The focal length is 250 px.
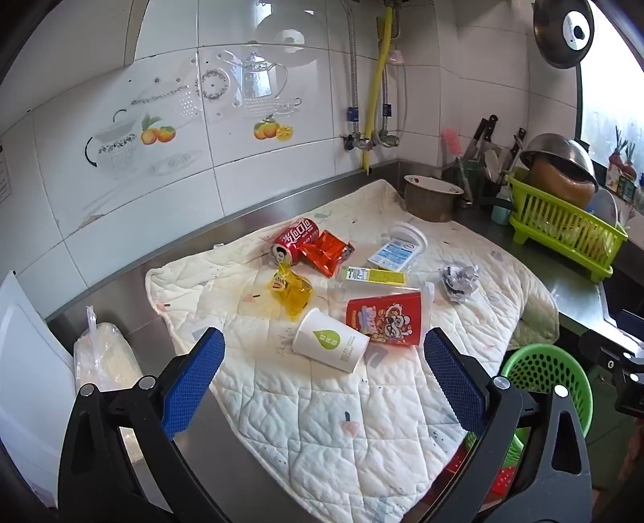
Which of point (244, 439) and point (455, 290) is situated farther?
point (455, 290)

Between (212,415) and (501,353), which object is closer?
(212,415)

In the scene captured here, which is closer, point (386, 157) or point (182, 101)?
point (182, 101)

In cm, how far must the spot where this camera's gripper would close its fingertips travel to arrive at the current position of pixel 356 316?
21.2

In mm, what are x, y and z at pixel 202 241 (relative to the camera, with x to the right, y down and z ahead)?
(-235, -37, 439)

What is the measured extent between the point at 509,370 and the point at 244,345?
1.549 ft

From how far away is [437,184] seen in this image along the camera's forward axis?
2.309 ft

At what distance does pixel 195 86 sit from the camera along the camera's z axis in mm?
316

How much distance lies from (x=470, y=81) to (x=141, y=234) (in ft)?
3.696

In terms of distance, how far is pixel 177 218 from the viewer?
1.338 feet

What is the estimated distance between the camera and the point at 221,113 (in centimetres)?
37.9

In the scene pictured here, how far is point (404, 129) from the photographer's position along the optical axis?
0.743 meters

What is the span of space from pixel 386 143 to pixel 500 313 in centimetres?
57.1

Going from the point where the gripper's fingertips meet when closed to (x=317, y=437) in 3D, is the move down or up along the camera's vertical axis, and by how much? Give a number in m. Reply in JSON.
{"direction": "down", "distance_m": 0.174}

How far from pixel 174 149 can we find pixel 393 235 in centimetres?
46.4

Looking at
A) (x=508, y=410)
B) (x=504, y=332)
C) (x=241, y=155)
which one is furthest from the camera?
(x=241, y=155)

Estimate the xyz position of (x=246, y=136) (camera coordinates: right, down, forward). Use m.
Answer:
(-0.155, -0.250, 0.440)

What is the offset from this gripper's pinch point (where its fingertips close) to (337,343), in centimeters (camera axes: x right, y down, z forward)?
(1.7, 6.7, 16.0)

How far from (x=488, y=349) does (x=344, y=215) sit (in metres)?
0.490

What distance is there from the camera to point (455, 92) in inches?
25.65

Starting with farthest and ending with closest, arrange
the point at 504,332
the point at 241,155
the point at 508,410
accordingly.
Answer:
1. the point at 241,155
2. the point at 504,332
3. the point at 508,410

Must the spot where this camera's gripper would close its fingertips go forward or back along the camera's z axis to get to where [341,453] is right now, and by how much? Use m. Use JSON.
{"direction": "forward", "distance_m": 0.090}

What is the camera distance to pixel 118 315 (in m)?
0.346

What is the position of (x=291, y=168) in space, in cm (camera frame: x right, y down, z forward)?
(-7.7, -21.5, 55.1)

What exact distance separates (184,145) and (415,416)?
0.550 meters

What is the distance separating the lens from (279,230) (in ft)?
1.811

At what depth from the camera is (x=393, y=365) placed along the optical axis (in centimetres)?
31.5
